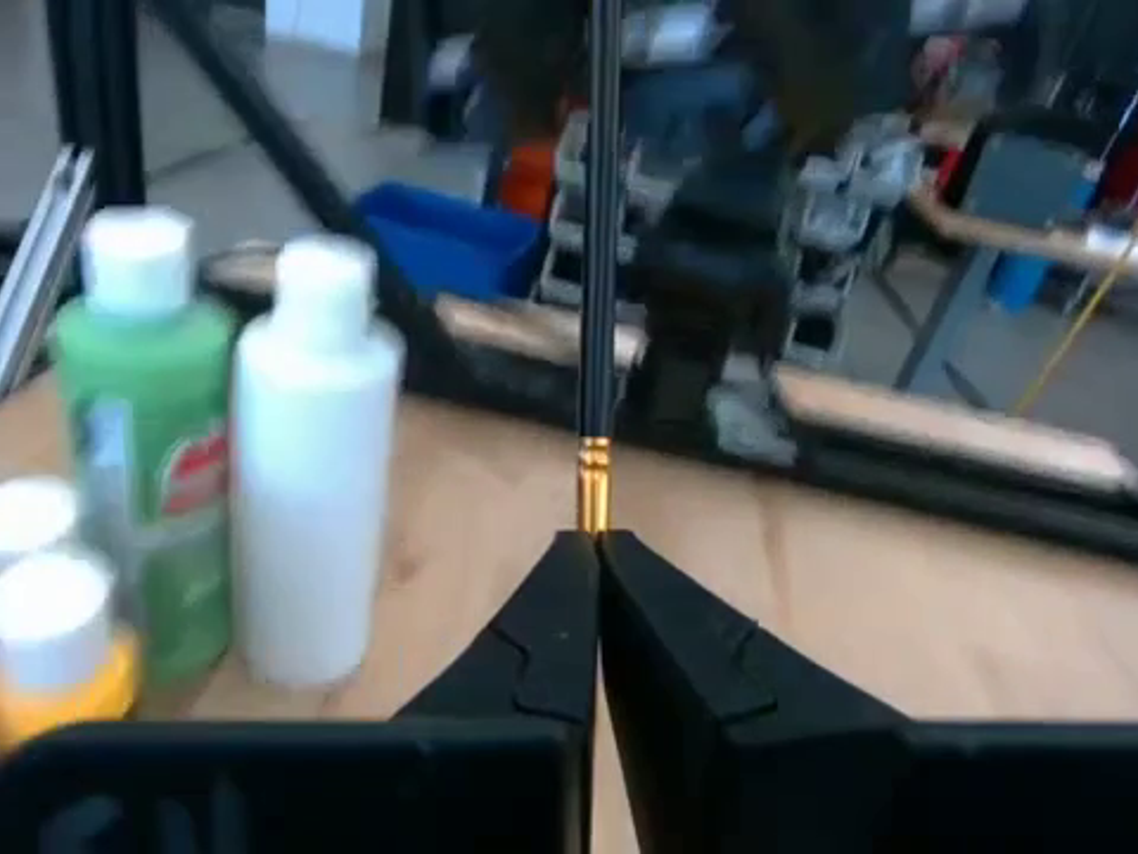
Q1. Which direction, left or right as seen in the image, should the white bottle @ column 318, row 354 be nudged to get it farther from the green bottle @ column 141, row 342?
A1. Right

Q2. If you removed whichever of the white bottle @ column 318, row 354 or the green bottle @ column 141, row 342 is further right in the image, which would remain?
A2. The green bottle

